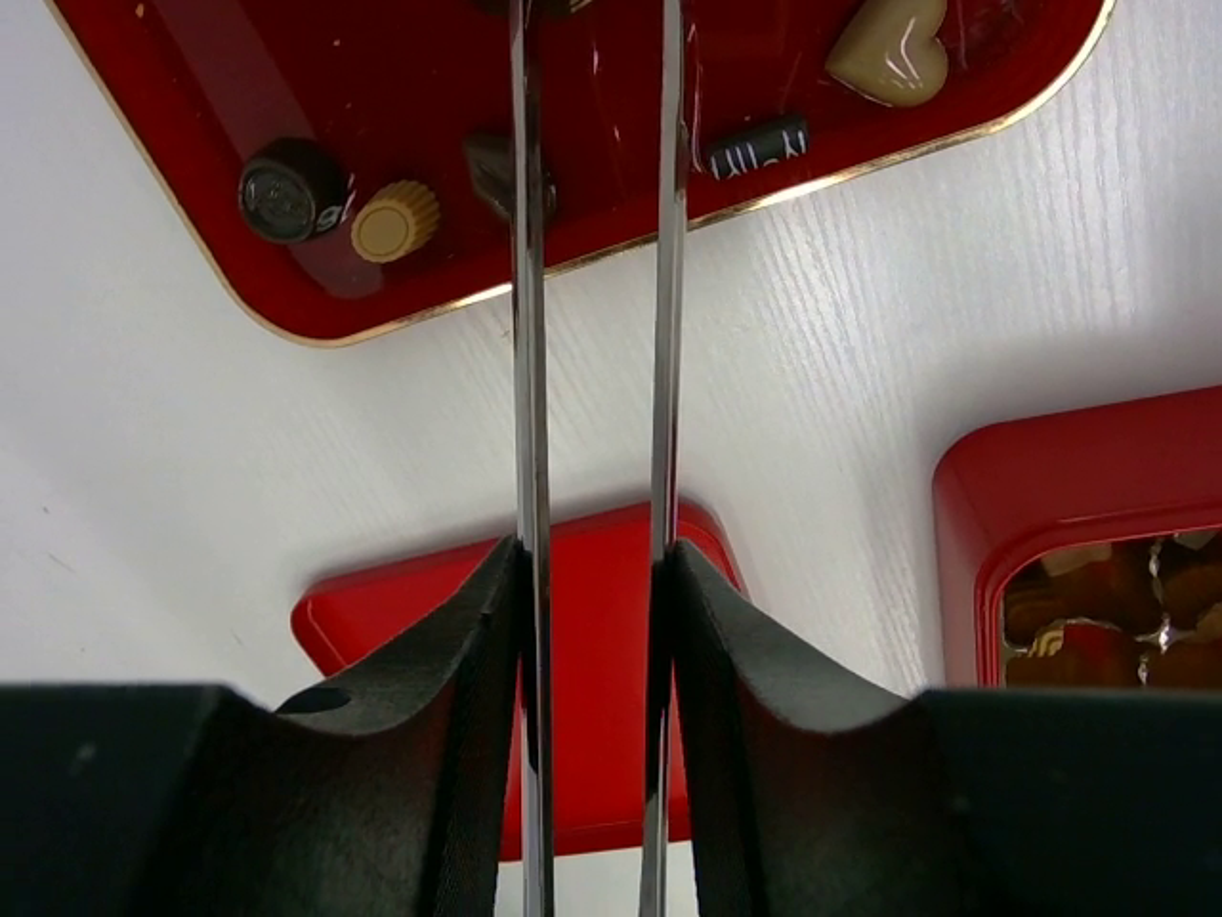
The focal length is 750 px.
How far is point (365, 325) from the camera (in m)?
0.224
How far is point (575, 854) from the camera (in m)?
0.372
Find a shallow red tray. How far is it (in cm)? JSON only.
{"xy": [388, 81], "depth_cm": 20.3}
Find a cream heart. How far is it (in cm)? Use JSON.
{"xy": [888, 56], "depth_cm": 17.6}
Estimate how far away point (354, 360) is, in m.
0.251
